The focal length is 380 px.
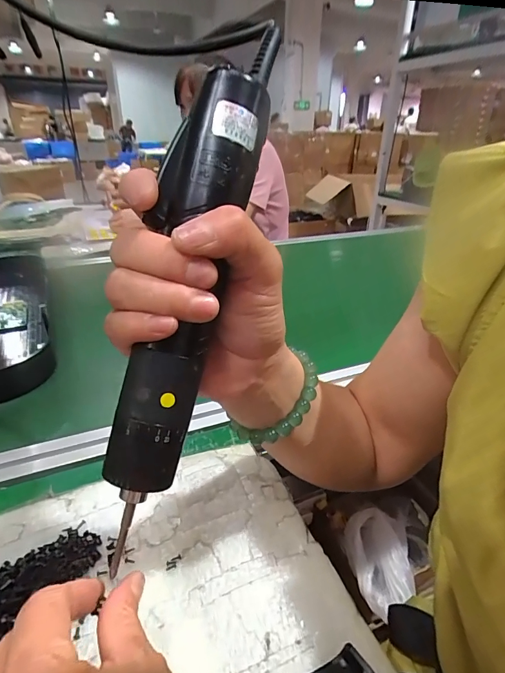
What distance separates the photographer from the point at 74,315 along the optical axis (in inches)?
31.70

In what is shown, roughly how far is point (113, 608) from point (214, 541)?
0.389 feet

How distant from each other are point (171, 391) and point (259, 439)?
9.2 centimetres

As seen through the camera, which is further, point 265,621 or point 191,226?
point 265,621

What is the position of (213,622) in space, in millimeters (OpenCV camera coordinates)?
(-24, 179, 240)

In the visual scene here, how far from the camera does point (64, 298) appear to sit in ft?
2.655

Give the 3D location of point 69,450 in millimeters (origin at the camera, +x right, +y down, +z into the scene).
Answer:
(-179, 111, 376)

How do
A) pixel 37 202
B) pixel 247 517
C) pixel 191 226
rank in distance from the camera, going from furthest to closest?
pixel 37 202
pixel 247 517
pixel 191 226

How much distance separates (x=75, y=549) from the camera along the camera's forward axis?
279mm

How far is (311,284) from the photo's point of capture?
667 millimetres

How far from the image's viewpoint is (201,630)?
237 mm

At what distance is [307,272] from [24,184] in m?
1.942

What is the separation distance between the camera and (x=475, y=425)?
0.195 metres

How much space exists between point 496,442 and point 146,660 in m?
0.178

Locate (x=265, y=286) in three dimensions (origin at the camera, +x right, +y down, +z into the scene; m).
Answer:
(0.006, -0.024, 0.180)

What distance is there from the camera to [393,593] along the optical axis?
0.834m

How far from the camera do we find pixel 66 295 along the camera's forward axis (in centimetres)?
81.4

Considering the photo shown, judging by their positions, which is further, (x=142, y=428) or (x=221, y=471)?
(x=221, y=471)

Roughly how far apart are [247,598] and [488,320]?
228 mm

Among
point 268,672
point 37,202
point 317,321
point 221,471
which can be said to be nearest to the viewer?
point 268,672

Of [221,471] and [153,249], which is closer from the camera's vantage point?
[153,249]

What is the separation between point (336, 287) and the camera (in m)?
0.687

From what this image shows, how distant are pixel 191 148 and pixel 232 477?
266mm
